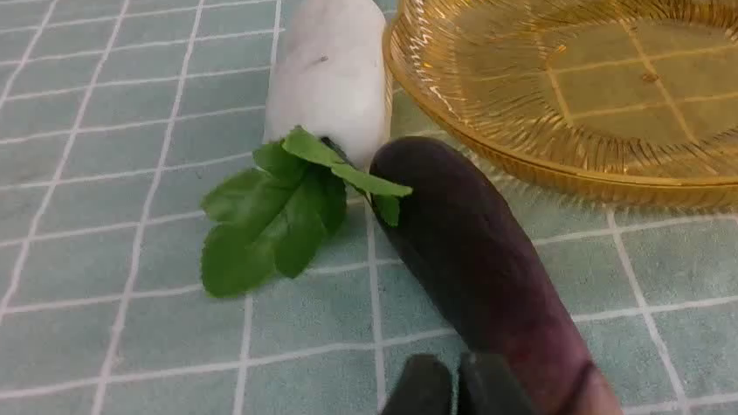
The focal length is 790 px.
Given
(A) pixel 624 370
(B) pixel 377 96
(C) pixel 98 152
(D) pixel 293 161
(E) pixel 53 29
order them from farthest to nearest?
(E) pixel 53 29 → (C) pixel 98 152 → (B) pixel 377 96 → (D) pixel 293 161 → (A) pixel 624 370

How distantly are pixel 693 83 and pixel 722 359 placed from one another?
6.42 inches

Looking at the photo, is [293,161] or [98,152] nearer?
[293,161]

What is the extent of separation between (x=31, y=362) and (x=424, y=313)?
141mm

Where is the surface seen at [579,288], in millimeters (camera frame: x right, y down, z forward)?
(76, 30, 281)

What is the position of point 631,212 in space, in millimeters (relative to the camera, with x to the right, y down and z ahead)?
(104, 2, 306)

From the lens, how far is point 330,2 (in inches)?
14.20

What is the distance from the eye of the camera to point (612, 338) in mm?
263

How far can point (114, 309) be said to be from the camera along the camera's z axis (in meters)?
0.306

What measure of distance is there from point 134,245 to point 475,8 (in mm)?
208

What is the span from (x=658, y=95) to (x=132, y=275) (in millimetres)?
245

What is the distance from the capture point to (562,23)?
1.370ft

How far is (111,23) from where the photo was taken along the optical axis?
48.3cm

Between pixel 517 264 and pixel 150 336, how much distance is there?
137 mm

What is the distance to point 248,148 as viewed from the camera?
37.3 cm

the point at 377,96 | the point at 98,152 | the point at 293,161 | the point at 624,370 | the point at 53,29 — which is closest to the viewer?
the point at 624,370

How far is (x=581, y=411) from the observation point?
8.23 inches

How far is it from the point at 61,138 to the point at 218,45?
3.93 inches

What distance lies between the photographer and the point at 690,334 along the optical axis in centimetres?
25.9

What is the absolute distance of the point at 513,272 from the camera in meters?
0.245

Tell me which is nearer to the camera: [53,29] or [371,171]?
[371,171]

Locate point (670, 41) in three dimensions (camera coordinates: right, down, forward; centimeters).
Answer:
(15.4, -8.5, 39.3)
